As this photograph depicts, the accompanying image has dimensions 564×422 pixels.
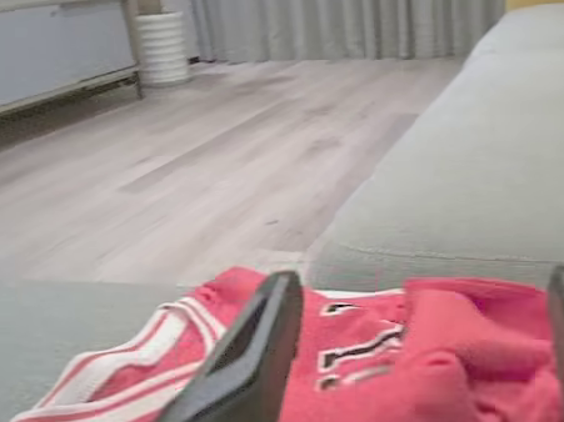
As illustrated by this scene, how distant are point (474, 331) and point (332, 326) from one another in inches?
3.27

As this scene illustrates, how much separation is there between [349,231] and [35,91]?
2.253 metres

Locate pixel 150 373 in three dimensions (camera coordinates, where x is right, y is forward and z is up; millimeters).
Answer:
(-67, 342, -86)

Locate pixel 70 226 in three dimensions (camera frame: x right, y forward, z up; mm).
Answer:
(-522, 1711, -43)

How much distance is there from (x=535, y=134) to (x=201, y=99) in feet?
8.128

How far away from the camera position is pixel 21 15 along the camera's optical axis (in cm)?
252.9

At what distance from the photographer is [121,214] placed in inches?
68.91

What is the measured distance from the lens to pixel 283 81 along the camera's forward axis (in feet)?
10.649

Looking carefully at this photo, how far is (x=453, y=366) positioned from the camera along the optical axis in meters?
0.204

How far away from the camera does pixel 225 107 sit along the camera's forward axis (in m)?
2.810

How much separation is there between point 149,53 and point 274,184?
1.804 meters

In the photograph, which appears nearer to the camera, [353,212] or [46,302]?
[46,302]

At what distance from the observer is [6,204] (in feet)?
6.420

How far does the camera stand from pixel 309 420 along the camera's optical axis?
205 mm

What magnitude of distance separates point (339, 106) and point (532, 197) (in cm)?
209.5

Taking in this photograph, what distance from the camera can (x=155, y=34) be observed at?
3.318m

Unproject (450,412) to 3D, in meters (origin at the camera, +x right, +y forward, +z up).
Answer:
(0.056, 0.199, -0.068)

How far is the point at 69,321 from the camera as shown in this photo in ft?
1.461

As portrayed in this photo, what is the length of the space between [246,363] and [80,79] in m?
2.893
